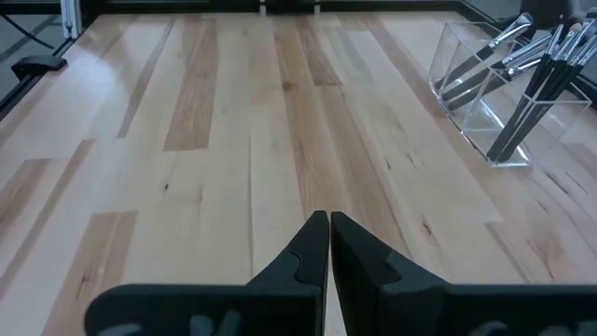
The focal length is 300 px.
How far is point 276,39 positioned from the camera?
507mm

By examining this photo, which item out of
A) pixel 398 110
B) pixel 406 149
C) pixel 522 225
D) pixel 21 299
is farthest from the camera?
pixel 398 110

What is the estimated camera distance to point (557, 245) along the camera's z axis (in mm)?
247

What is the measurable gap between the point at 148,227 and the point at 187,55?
1.010ft

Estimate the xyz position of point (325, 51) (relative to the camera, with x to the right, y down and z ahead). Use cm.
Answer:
(4.2, -18.9, 48.0)

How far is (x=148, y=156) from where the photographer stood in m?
0.300

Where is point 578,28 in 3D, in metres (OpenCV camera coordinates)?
(0.262, -0.134, 0.282)

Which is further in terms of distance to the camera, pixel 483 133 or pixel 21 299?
pixel 483 133

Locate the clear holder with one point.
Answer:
[485,93]

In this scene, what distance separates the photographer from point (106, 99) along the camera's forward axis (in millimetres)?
366

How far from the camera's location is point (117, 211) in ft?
0.830

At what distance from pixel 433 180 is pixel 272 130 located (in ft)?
0.569

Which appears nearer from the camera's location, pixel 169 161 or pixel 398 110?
pixel 169 161

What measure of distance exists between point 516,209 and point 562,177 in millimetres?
79

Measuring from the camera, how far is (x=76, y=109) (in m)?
0.349

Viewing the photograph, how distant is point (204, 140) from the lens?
32.1 centimetres

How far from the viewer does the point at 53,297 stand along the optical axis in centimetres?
20.3

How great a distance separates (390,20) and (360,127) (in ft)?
1.184
